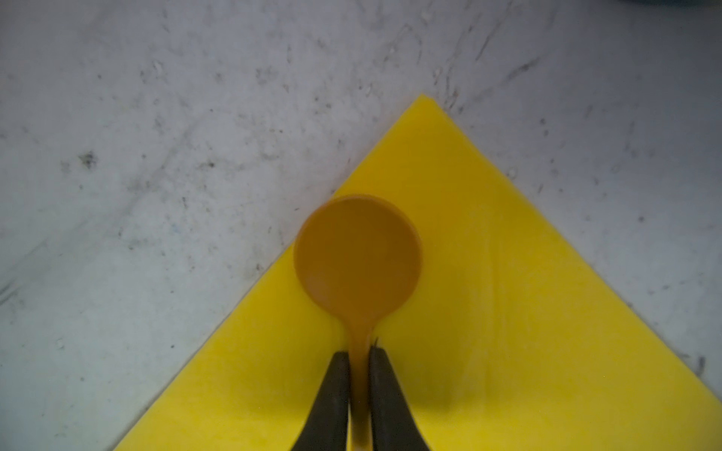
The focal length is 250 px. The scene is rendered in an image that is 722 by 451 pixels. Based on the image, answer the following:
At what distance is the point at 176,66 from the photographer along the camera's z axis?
0.298 feet

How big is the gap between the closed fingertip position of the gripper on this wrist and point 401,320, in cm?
2.4

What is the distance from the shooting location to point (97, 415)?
10.7 centimetres

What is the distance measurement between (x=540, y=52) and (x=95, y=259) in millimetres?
178

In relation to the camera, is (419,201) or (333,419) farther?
(419,201)

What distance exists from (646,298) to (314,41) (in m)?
0.144

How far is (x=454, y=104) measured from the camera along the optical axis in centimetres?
8.7

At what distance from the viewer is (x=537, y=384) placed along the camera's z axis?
0.308 ft

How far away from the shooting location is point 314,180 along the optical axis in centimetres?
9.2

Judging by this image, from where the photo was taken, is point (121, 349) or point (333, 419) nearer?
point (333, 419)

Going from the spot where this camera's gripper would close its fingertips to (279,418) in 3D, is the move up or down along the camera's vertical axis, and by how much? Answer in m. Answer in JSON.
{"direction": "down", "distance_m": 0.023}

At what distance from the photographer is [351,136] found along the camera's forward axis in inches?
3.55

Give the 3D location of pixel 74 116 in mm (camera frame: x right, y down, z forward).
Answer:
(-105, -36, 94)

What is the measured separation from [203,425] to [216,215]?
8.0 cm

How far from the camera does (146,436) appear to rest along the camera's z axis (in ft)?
0.340

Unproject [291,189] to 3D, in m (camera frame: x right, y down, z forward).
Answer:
(-0.023, -0.010, 0.093)

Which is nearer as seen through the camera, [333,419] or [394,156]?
[333,419]

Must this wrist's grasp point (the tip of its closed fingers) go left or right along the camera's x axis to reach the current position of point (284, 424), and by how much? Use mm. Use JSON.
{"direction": "left", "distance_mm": 27}

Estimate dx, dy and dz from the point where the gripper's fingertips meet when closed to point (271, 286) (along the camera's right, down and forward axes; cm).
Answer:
(-3.1, -2.6, 0.2)

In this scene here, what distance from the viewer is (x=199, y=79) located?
0.091 m

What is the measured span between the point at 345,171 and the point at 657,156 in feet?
0.348

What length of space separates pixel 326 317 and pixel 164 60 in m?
0.105

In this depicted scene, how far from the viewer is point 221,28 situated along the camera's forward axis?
0.291 feet

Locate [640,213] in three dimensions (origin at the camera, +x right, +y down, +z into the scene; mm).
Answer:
(98, -2, 88)

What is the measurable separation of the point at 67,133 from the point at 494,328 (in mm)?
173
